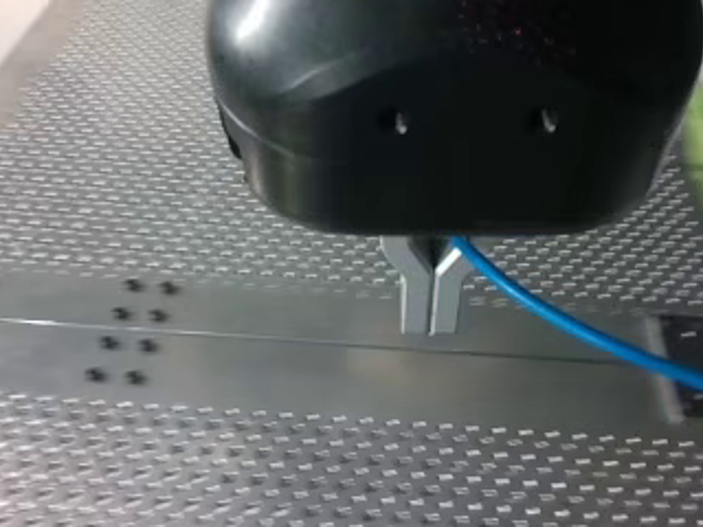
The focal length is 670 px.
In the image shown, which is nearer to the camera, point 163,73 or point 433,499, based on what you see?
point 433,499

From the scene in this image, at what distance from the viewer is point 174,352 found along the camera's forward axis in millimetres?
534

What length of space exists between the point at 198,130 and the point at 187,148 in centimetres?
3.2

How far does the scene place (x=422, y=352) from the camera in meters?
0.537

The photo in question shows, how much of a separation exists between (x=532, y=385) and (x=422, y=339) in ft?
0.310

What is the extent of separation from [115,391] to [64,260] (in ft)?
0.503

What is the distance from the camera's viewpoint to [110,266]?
1.953 feet

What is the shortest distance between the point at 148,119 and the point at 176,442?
396 millimetres

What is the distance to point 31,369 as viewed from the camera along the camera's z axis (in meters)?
0.522

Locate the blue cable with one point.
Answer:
[611, 343]

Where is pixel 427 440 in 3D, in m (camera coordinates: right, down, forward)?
(0.056, 0.130, 0.486)

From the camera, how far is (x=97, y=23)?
34.45 inches

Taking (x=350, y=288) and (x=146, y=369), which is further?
(x=350, y=288)

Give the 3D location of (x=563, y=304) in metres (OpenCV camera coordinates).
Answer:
(0.184, 0.035, 0.573)

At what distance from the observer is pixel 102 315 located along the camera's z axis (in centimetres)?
55.8

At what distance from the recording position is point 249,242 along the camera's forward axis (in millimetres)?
617

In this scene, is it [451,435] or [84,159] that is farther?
[84,159]

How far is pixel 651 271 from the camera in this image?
59.9 centimetres
